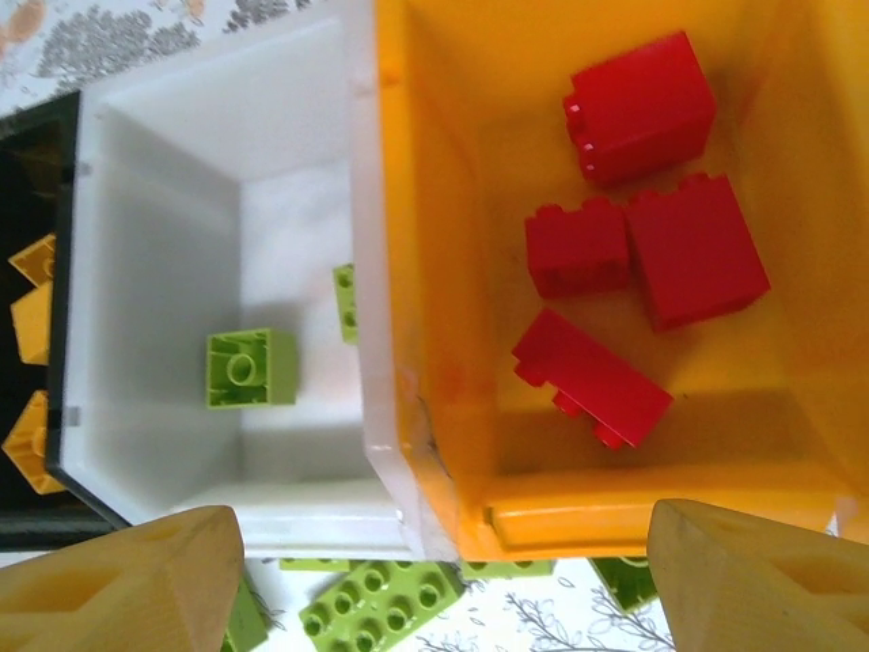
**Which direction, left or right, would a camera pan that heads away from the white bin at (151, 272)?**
right

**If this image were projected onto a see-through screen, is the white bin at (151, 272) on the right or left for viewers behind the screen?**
right

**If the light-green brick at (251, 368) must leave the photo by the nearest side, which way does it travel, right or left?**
left

